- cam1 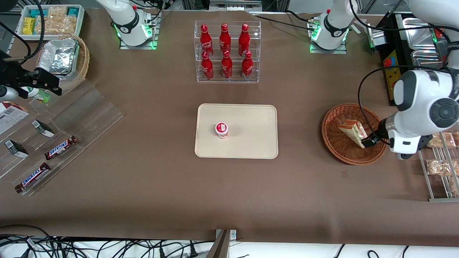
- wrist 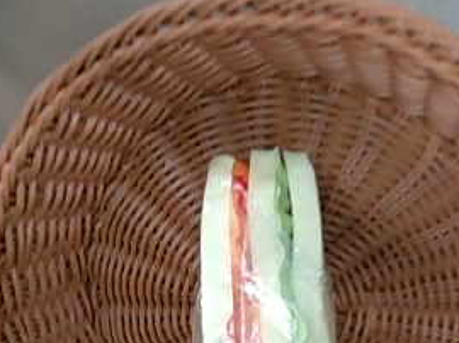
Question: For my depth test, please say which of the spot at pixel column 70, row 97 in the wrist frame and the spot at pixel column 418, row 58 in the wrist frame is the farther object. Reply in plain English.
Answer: Measured from the camera, the farther of the spot at pixel column 70, row 97 in the wrist frame and the spot at pixel column 418, row 58 in the wrist frame is the spot at pixel column 70, row 97 in the wrist frame.

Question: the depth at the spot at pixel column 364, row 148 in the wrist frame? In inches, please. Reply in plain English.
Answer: In camera coordinates, the spot at pixel column 364, row 148 in the wrist frame has a depth of 12.1 in.

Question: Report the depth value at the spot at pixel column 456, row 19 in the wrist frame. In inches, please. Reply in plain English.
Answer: From the lens, the spot at pixel column 456, row 19 in the wrist frame is about 11.8 in away.

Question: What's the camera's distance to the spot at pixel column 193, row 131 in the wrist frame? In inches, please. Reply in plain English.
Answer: From where the picture was taken, the spot at pixel column 193, row 131 in the wrist frame is about 13.0 in away.

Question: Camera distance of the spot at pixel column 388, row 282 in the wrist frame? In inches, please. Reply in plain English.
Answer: Relative to the camera, the spot at pixel column 388, row 282 in the wrist frame sits at a depth of 12.3 in.

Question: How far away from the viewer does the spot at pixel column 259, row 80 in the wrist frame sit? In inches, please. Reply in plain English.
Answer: The distance from the camera to the spot at pixel column 259, row 80 in the wrist frame is 12.4 in.

